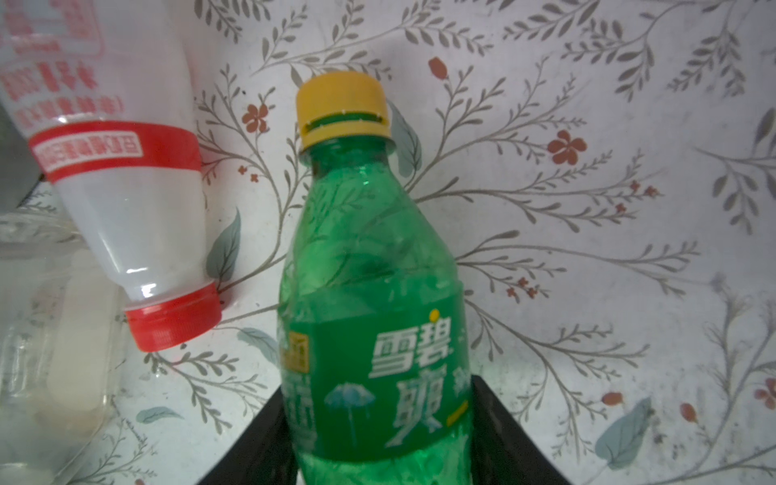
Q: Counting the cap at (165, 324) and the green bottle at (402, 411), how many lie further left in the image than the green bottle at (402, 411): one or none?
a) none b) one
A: b) one
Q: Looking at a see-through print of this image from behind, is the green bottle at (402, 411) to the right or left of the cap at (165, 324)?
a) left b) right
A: a) left
